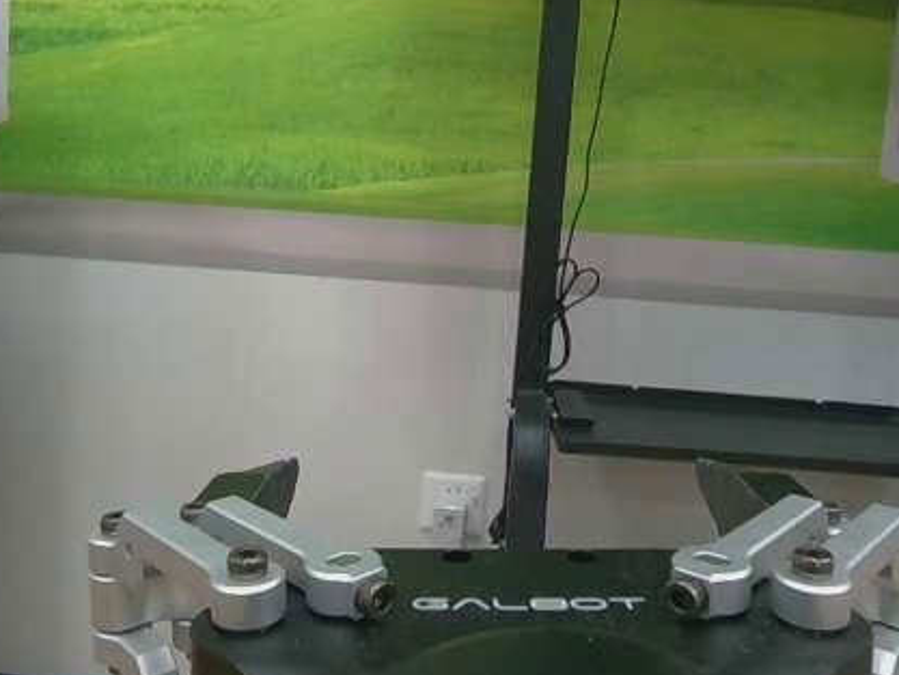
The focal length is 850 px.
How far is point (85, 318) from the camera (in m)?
1.184
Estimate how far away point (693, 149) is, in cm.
109.8
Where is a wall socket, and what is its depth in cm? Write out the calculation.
Location: (451, 518)
Endpoints: (419, 510), (483, 510)
Size in the image = 483 - 419 = 64 px
Actual size ≈ 8.9 cm
Depth = focal length · actual size / size in the image = 850 · 8.9 / 64 = 118.2 cm
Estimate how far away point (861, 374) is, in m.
1.112
